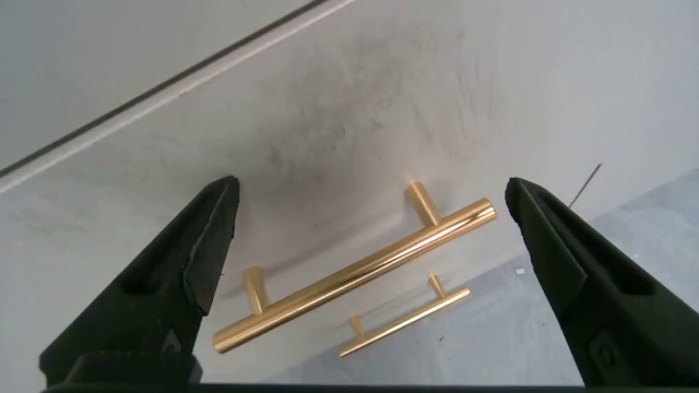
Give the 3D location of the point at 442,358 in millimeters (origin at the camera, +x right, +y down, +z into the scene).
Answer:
(154, 262, 569)

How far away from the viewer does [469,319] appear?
0.577m

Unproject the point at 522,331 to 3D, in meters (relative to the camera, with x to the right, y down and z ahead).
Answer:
(0.273, 0.211, 0.549)

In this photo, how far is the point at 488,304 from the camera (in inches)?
22.43

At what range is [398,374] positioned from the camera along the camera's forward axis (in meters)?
0.575

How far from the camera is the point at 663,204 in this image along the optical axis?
542 mm

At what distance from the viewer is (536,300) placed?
0.552 metres

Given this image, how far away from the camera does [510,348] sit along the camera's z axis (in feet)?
1.790

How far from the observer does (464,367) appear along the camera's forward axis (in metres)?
0.556

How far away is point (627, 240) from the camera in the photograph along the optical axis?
53.2 centimetres

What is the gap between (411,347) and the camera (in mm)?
577

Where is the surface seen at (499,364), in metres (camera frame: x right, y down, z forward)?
(0.236, 0.260, 0.544)

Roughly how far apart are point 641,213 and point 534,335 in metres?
0.255
